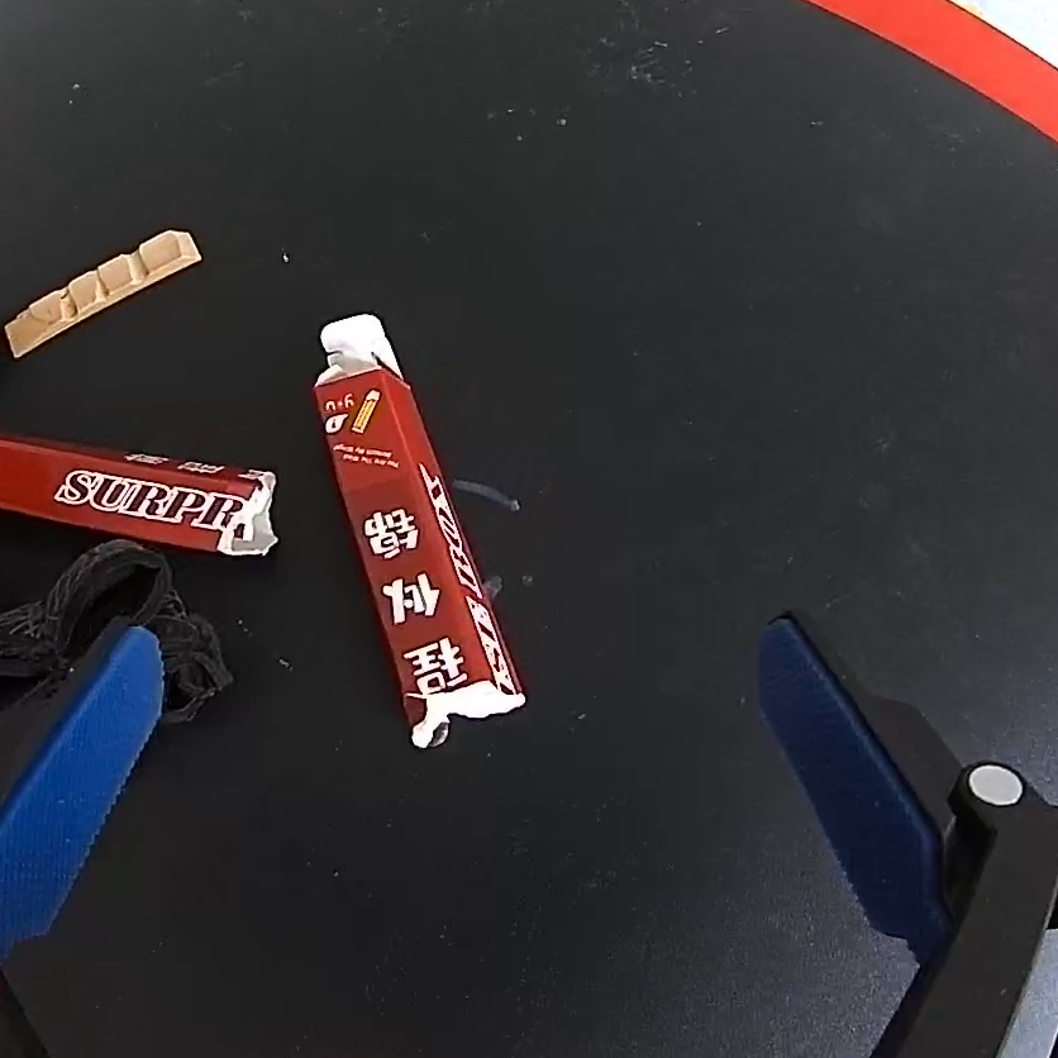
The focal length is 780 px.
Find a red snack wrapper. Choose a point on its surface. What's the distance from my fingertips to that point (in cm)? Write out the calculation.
Where the fingertips would meet: pixel (459, 629), depth ≈ 12.9 cm
Red snack wrapper: pixel (443, 635), depth ≈ 14.4 cm
Ahead = object depth - fingertip depth = 14.4 - 12.9 = 1.5 cm
Right of the fingertips ≈ -0.3 cm
Down from the fingertips ≈ 0.5 cm
Distance = √(ahead² + right² + down²) = √(1.5² + (-0.3)² + 0.5²) = 1.6 cm
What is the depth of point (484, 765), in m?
0.145
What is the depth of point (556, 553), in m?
0.166
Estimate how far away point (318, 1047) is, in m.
0.116
